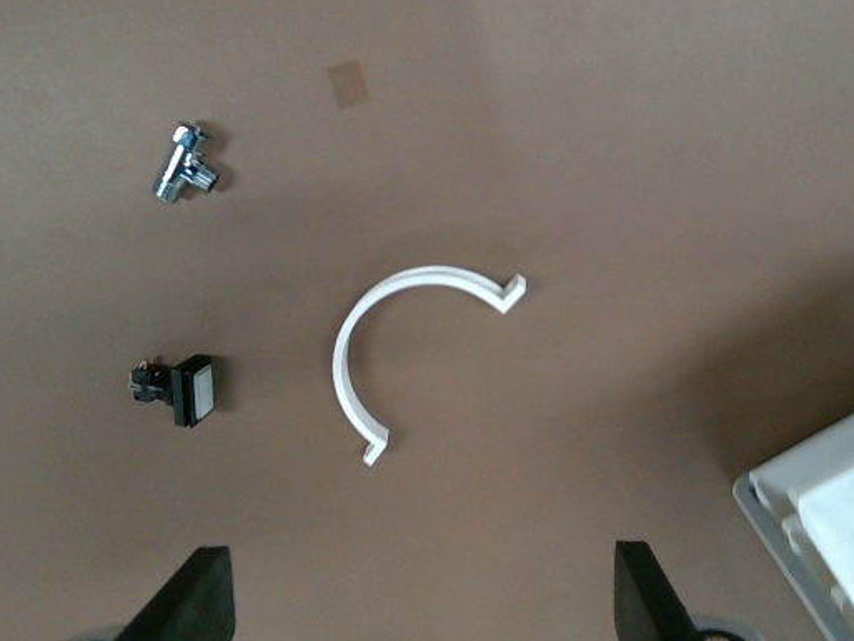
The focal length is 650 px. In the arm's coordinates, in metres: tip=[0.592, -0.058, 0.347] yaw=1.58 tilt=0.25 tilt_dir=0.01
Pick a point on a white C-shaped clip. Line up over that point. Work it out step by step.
White C-shaped clip: at (456, 278)
Spot straight below the gripper: (452, 241)
Offset right in the image ≈ 0.003 m
Offset up in the image ≈ -0.027 m
Image right, in the arm's axes = (cos(yaw), sin(yaw)) = (cos(1.58), sin(1.58)) = (-0.009, 1.000)
Image up, in the arm's axes = (-sin(yaw), cos(yaw)) = (-1.000, -0.009)
Move = offset right · image right + offset up · image up = 0.003 · (-0.009, 1.000) + (-0.027) · (-1.000, -0.009) = (0.027, 0.003) m
Target = tip + move = (0.592, -0.058) + (0.027, 0.003) = (0.619, -0.055) m
Length of the move = √(0.027² + 0.003²) = 0.027 m
Lined up already (within 0.02 m)? 0.027 ≥ 0.02, so no
